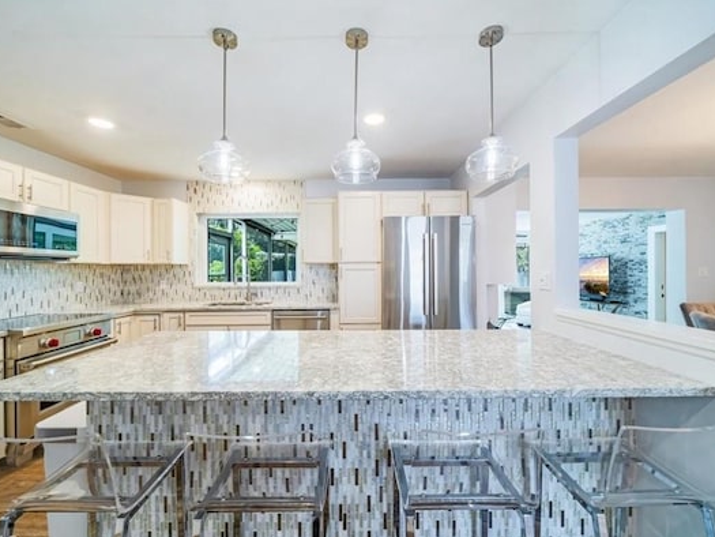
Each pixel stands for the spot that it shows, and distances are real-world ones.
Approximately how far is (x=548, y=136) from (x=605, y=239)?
6.48 metres

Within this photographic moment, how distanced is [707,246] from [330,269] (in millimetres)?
4738

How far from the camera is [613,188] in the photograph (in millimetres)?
4791

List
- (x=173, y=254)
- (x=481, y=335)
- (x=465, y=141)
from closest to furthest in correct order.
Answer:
(x=481, y=335) < (x=465, y=141) < (x=173, y=254)

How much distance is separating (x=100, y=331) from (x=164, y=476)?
2614mm

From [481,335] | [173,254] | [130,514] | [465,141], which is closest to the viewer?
[130,514]

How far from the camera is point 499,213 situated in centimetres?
376

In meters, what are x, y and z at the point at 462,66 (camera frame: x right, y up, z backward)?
(0.57, 1.09, -2.06)

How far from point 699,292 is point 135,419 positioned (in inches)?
241

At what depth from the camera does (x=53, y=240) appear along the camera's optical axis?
3.09 meters

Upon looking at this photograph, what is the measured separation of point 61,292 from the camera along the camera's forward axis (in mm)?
3672

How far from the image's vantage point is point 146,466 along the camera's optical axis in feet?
4.56

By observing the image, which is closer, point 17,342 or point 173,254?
point 17,342

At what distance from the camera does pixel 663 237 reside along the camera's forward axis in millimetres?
5953

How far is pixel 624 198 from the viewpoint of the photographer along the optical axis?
189 inches

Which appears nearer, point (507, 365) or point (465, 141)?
point (507, 365)

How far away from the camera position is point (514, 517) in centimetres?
156

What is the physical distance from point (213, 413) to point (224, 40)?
1668 mm

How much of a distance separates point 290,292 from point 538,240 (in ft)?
10.0

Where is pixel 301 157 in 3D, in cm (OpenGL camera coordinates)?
(-54, 107, -371)

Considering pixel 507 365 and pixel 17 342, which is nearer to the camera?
pixel 507 365

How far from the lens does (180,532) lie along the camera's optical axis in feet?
4.27

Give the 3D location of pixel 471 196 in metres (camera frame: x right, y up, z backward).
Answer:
(1.14, 0.71, -3.80)
